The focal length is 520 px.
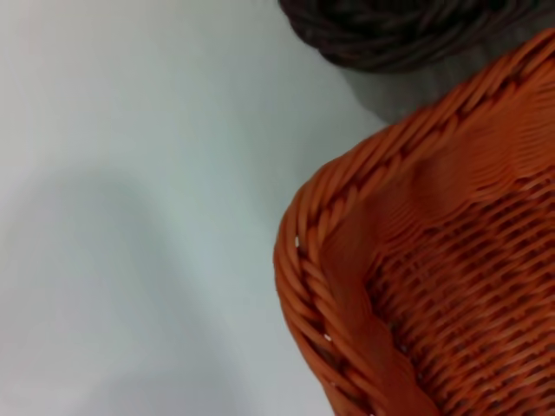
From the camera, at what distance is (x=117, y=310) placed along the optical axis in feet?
0.857

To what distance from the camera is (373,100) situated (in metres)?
0.242

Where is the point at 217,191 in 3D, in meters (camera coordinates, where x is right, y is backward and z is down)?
(-0.032, -0.252, -0.009)

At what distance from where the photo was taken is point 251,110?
251mm

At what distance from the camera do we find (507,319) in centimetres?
21.9

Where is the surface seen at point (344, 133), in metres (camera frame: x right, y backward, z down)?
(0.028, -0.244, -0.035)

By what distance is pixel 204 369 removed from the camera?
0.844ft

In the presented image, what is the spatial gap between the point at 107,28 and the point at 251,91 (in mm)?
78

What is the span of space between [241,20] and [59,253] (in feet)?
0.478

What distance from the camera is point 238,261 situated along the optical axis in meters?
0.252

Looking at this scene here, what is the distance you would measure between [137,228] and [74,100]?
0.071 metres

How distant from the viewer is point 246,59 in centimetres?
25.1

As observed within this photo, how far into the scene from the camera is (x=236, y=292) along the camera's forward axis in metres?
0.252

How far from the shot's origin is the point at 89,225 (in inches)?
10.34

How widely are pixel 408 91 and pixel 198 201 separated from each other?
0.364 ft

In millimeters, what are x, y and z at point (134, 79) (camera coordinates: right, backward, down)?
(-72, -258, -64)

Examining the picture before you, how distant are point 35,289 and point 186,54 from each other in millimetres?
141

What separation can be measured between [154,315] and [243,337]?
4.5 centimetres
